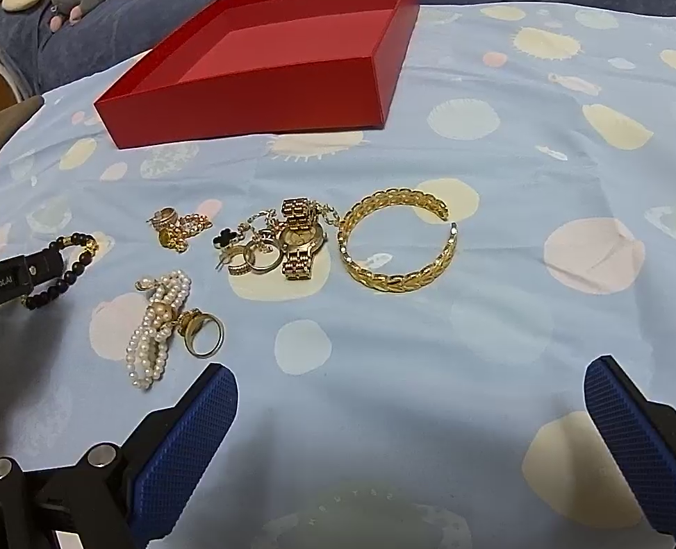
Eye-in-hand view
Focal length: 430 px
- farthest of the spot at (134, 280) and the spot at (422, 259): The spot at (134, 280).
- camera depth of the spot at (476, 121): 25 centimetres.
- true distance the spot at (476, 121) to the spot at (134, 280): 23 centimetres.
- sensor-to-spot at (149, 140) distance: 31 centimetres.
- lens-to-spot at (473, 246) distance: 19 centimetres.
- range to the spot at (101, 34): 87 centimetres.
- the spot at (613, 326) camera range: 15 centimetres.
